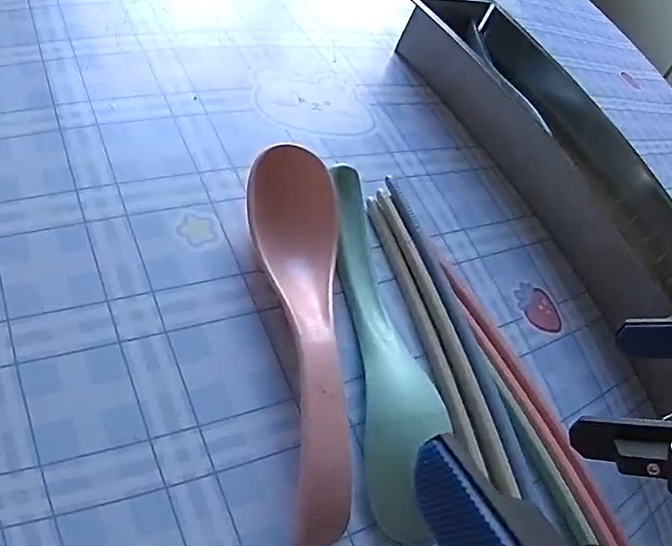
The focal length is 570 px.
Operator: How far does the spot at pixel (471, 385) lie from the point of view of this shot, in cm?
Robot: 21.8cm
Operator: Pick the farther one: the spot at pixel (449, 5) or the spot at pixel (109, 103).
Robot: the spot at pixel (449, 5)
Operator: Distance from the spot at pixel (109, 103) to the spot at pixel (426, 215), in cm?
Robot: 15.5cm
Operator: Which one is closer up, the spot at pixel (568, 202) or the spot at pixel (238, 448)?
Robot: the spot at pixel (238, 448)
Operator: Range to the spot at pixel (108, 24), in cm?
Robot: 26.6cm
